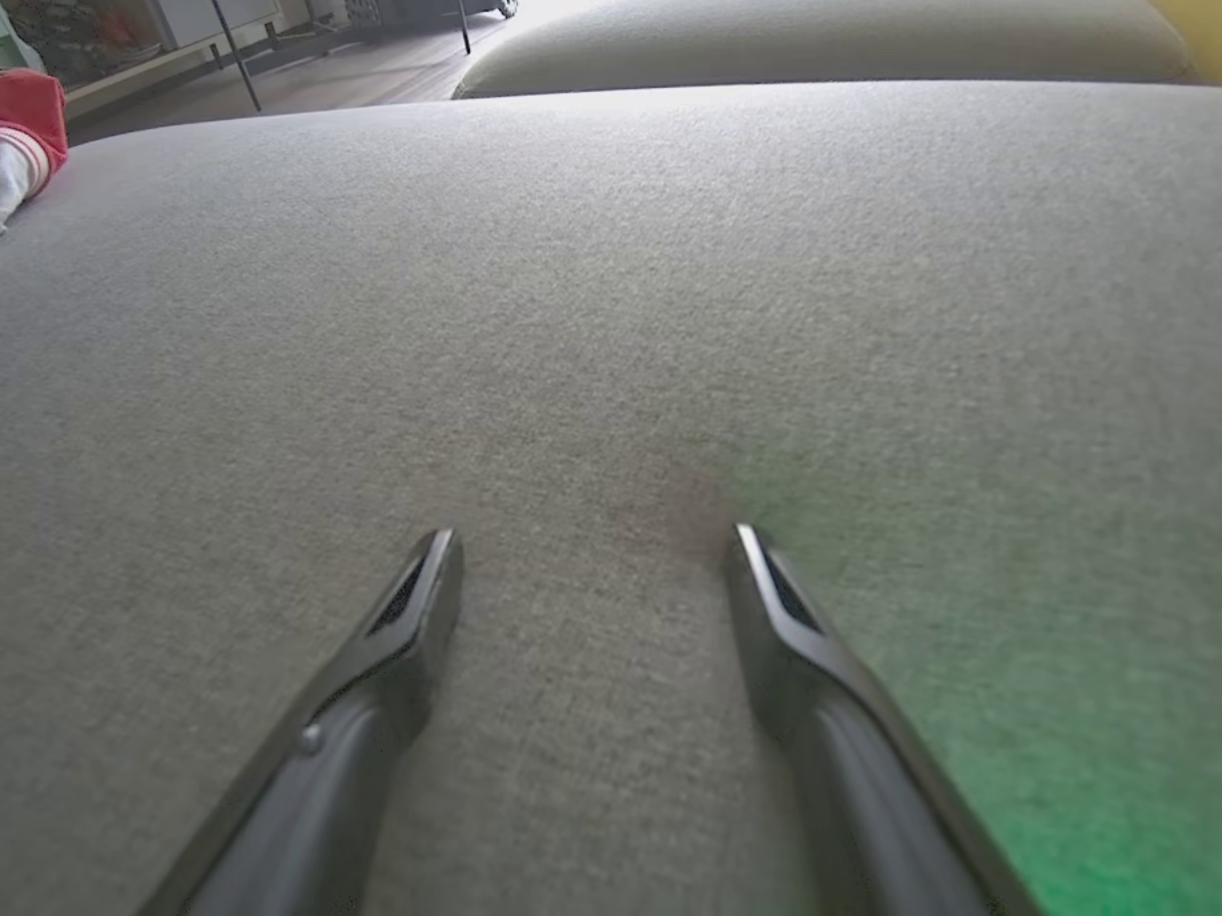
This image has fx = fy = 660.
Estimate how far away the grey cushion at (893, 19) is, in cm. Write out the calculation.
Actual size: about 47.3 cm
Edges: (527, 28), (1158, 14)
Apparent size = sqrt((1158 - 527)^2 + (28 - 14)^2) = 631 px
Depth = focal length * actual size / apparent size = 660 * 47.3 / 631 = 49.5 cm
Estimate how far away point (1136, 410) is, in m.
0.106
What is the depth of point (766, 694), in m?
0.082
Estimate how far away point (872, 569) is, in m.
0.094
